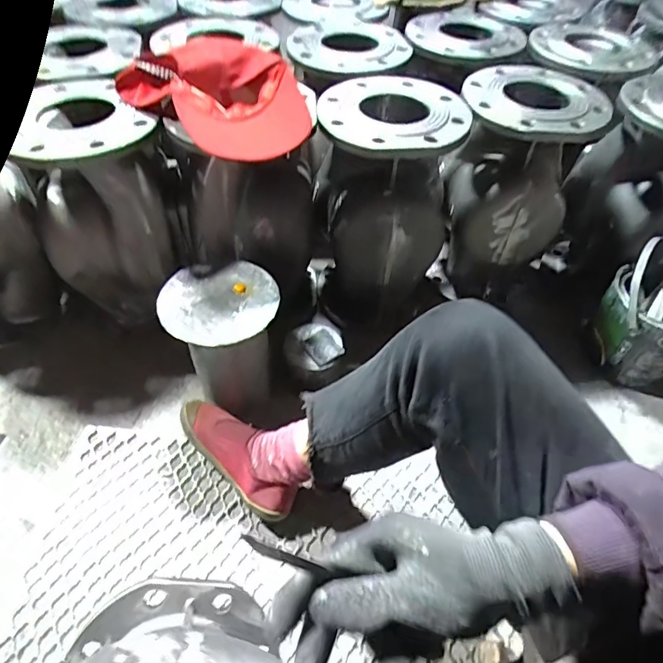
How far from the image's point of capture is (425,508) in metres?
0.689

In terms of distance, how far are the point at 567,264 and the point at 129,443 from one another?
83.4 centimetres

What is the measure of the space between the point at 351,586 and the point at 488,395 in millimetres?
184

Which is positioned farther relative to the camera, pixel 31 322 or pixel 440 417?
pixel 31 322

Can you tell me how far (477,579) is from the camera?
0.267 m

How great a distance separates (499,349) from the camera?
0.395 metres

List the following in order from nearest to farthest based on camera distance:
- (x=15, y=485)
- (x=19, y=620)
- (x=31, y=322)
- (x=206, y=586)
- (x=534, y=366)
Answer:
(x=534, y=366) < (x=206, y=586) < (x=19, y=620) < (x=15, y=485) < (x=31, y=322)

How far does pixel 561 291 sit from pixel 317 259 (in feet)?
1.547

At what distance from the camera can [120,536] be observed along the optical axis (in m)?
0.647

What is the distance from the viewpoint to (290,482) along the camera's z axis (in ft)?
2.059

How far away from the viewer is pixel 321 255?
3.214ft

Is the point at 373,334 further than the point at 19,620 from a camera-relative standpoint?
Yes

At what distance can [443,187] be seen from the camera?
76.8 centimetres

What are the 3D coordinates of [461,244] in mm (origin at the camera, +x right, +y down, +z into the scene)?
(222, -149, 828)

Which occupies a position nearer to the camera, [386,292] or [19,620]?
[19,620]

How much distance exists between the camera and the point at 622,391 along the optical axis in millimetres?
804

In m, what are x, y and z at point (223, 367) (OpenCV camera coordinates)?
(-0.149, 0.049, 0.668)

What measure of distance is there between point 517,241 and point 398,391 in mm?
461

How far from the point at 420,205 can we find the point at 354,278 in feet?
0.589

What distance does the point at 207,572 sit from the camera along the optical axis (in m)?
0.623

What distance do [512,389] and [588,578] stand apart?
0.145 m

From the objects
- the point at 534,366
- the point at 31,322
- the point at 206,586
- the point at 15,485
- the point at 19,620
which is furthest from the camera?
the point at 31,322

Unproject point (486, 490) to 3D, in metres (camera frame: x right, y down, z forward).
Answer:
(0.128, 0.131, 0.400)
